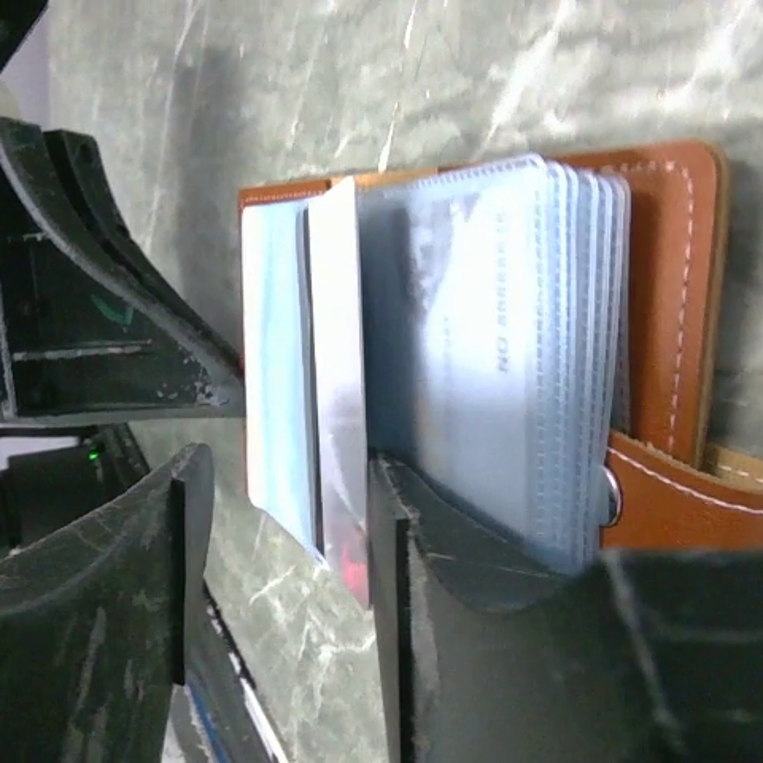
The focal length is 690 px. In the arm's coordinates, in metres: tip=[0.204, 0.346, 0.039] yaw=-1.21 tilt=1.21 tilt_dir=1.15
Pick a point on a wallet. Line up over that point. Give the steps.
Wallet: pixel (706, 496)
Spot straight below the gripper: (341, 457)
Gap right in the image ≈ 0.080 m
Gap up in the image ≈ 0.013 m, ignoring height (the point only appears below the landing spot because of the viewpoint)
Image right, in the arm's axes = (cos(yaw), sin(yaw)) = (cos(-1.21), sin(-1.21)) = (0.353, -0.936)
Image up, in the arm's axes = (-sin(yaw), cos(yaw)) = (0.936, 0.353)
Move = gap right × image right + gap up × image up = 0.080 × (0.353, -0.936) + 0.013 × (0.936, 0.353) = (0.040, -0.070) m
Goal = tip + move = (0.204, 0.346) + (0.040, -0.070) = (0.244, 0.276) m
Length of the move = √(0.040² + (-0.070)²) = 0.081 m
Lined up before the move (within 0.02 m)? 0.081 ≥ 0.02, so no
